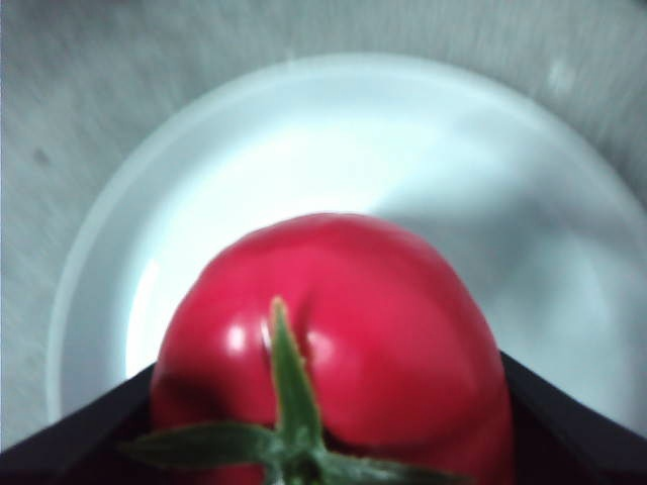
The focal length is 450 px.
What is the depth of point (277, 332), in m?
0.08
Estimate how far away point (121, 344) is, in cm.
15.8
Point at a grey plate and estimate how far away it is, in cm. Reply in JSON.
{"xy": [428, 147], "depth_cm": 14.5}
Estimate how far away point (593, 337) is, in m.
0.13
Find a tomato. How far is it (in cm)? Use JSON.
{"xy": [394, 335], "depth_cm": 8.3}
